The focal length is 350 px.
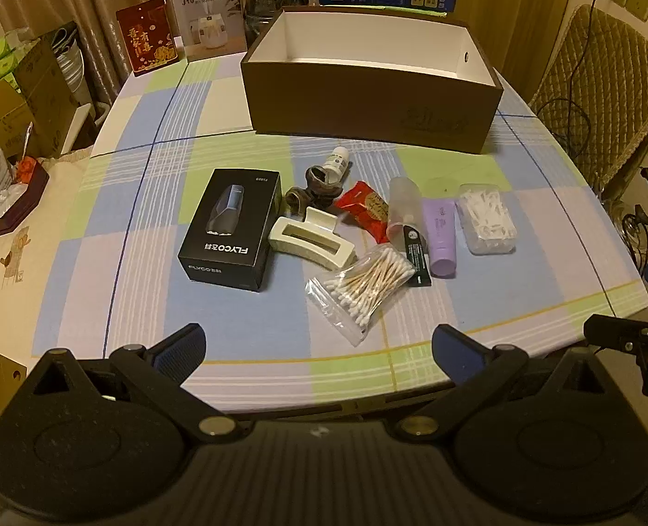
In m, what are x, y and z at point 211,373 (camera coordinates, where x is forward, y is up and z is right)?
(0.303, -0.105, -0.106)

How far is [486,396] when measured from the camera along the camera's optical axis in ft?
0.232

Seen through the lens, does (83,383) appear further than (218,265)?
No

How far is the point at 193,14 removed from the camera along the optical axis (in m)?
0.518

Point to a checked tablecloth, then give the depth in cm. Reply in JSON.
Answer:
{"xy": [233, 319], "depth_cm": 33.3}

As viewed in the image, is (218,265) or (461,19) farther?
(461,19)

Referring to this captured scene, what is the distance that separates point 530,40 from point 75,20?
191.5cm

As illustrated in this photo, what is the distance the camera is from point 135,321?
1.078 ft

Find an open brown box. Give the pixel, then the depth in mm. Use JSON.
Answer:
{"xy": [372, 82], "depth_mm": 385}

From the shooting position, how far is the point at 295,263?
0.366 meters

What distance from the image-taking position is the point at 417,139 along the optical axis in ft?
1.496

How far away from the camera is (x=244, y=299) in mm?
344

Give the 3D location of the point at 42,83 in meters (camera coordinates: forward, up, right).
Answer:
(0.831, 0.652, -1.050)

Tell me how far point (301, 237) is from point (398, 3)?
0.547 meters

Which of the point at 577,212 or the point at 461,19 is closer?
the point at 577,212

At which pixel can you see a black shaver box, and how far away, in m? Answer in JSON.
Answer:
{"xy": [229, 228], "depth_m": 0.334}

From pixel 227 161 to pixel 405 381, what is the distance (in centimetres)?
36.1

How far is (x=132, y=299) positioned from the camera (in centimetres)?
34.3

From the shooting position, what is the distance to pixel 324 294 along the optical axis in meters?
0.326

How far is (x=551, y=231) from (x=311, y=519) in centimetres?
46.3
